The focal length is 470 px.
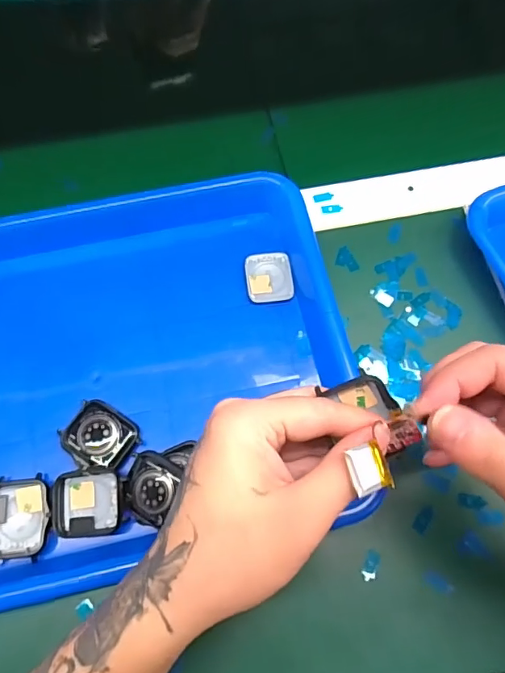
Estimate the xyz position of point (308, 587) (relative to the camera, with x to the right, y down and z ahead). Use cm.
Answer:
(3.3, 14.9, 28.1)

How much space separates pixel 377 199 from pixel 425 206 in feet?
0.12

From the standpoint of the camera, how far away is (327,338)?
31.1 centimetres

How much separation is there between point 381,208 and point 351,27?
42.60 inches

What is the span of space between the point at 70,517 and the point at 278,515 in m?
0.16

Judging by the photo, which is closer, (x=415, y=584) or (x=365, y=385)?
(x=365, y=385)

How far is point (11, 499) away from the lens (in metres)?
0.29

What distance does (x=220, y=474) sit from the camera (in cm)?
19.3

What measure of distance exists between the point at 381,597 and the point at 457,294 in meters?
0.21

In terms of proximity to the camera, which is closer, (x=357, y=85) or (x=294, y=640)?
(x=294, y=640)

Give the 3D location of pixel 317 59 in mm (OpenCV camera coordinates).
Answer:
(170, -728, 1241)

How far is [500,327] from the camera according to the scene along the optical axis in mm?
339

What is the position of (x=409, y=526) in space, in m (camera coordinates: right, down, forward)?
(0.097, 0.117, 0.291)

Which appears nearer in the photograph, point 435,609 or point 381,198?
point 435,609

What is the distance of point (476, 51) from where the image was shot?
1086 millimetres

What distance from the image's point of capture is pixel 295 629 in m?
0.27

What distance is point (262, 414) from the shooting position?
0.665 feet

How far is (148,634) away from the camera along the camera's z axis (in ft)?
0.61

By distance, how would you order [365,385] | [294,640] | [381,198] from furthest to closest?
[381,198] → [294,640] → [365,385]

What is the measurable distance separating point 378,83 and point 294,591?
128.7cm

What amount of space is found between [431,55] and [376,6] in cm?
17.9

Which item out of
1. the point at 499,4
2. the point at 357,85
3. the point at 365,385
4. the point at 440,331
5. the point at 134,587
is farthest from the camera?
the point at 357,85

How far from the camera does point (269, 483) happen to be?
19.7cm
